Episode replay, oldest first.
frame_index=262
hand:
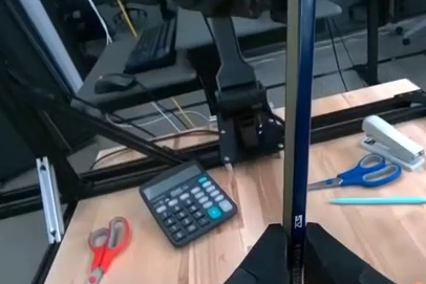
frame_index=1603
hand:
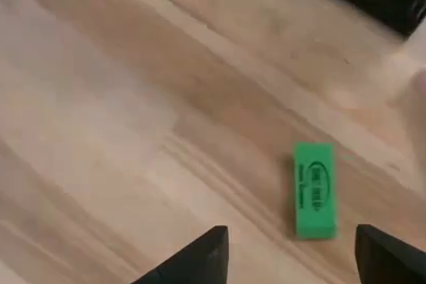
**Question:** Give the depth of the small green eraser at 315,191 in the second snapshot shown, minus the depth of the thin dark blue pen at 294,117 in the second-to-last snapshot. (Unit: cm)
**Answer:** 8.2 cm.

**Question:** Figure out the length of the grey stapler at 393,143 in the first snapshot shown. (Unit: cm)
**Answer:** Approx. 12.4 cm.

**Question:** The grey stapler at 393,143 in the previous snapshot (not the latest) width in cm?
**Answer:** Approx. 5.0 cm.

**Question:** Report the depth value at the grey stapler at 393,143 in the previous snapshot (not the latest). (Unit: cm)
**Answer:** Approx. 58.3 cm.

